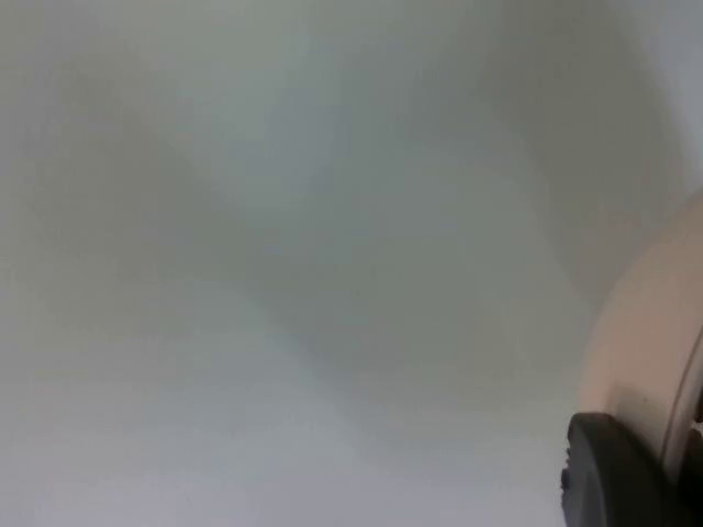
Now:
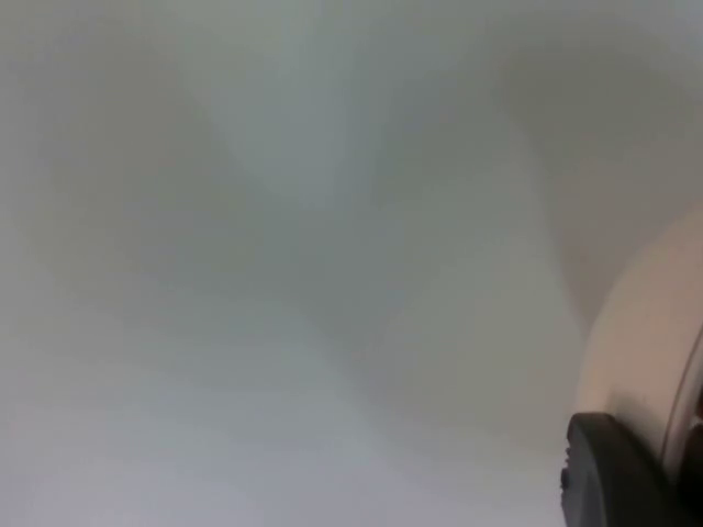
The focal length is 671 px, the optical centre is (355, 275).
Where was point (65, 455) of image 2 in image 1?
out of view
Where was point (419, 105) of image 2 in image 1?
[197, 142]
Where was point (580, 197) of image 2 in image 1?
[362, 209]
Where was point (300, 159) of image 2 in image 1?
[91, 205]
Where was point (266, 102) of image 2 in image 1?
[50, 156]
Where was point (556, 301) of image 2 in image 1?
[353, 307]
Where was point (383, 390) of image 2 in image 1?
[205, 408]
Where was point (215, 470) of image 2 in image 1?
[56, 500]
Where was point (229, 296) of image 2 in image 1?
[43, 340]
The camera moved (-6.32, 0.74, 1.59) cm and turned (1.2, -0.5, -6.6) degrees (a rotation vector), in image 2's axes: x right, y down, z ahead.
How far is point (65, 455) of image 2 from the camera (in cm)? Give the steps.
Same point in image 1: out of view, so can't triangulate
Depth by eye ≈ 20.9 cm
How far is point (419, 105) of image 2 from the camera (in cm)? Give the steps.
Same point in image 1: (197, 142)
Lens distortion: small
With the camera's turn undone = (197, 142) rotated by (-1.2, 0.5, 6.6) degrees = (219, 140)
Parallax in x = 219 - 419 = -200 px
Pixels from centre = 219 - 355 = -136 px
Depth = (focal length × move right - pixels from centre × move ahead) / parallax = (671 × (-6.32) - (-136) × 1.59) / (-200) = (-4240.72 - (-216.24)) / (-200) = -4024.48 / (-200) = 20.1 cm
